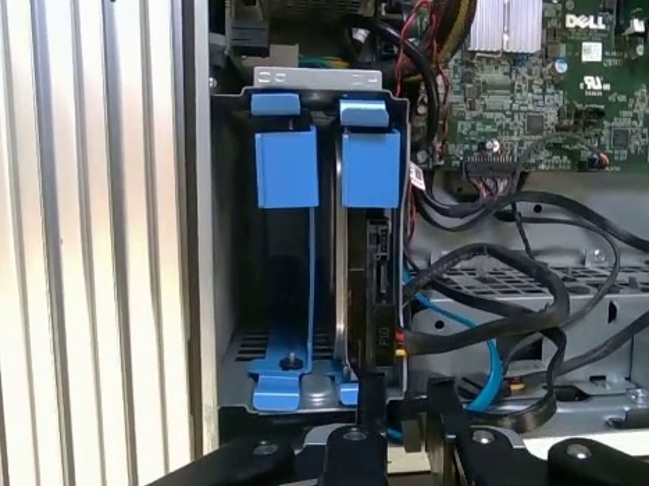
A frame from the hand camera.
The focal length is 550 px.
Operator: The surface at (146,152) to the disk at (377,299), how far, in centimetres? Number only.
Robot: 20
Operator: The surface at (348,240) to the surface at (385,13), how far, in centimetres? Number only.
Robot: 17
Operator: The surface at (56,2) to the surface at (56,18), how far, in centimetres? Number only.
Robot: 1
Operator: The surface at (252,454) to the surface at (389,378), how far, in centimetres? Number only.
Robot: 10
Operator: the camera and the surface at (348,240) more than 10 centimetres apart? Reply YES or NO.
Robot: YES
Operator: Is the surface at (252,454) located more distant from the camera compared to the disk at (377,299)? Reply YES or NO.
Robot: NO
